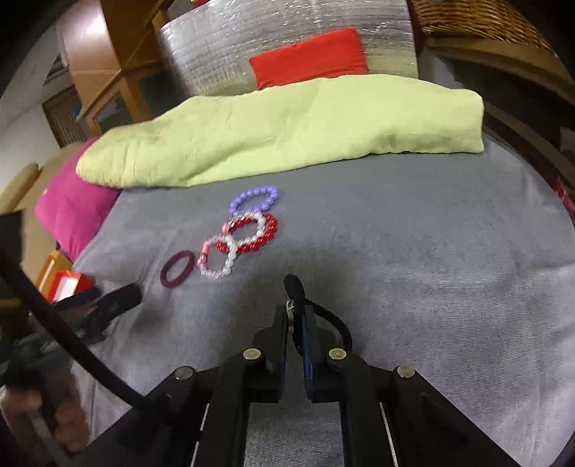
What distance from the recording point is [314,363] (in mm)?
70

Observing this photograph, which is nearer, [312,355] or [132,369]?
[312,355]

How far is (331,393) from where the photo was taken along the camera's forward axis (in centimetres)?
6.1

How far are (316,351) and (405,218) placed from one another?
170 mm

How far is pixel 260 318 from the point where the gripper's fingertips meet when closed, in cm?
4.6

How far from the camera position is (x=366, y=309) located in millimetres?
149

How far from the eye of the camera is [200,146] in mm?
310

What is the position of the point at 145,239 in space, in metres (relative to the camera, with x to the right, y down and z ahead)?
(-0.231, -0.021, 0.294)

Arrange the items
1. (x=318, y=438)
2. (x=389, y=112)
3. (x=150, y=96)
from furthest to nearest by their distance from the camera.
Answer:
1. (x=150, y=96)
2. (x=389, y=112)
3. (x=318, y=438)

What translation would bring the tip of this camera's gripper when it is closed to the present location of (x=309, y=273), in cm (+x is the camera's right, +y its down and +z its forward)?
(1.3, -2.0, 5.2)

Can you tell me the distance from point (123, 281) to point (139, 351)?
0.432 ft

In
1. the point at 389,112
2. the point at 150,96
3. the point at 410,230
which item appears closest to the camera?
the point at 410,230

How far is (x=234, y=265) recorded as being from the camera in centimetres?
20.8

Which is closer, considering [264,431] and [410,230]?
[264,431]

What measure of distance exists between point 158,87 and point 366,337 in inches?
44.48

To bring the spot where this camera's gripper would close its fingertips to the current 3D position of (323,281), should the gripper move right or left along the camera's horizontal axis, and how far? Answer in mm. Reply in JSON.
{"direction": "right", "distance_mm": 24}

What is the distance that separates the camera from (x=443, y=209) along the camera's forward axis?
0.189 m

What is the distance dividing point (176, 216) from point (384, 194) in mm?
294

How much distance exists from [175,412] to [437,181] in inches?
11.94

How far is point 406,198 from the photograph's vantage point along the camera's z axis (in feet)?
0.688

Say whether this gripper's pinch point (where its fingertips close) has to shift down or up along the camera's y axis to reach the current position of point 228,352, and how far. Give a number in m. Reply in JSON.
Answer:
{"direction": "down", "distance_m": 0.039}

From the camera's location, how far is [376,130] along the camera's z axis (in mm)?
247

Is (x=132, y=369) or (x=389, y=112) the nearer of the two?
(x=132, y=369)

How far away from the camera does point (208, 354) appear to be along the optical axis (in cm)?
15.4

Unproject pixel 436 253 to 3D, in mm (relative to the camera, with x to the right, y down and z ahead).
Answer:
(126, 1, 162)

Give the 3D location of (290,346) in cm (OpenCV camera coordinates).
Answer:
(-0.1, 6.5, 14.5)

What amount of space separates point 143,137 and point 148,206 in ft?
0.519
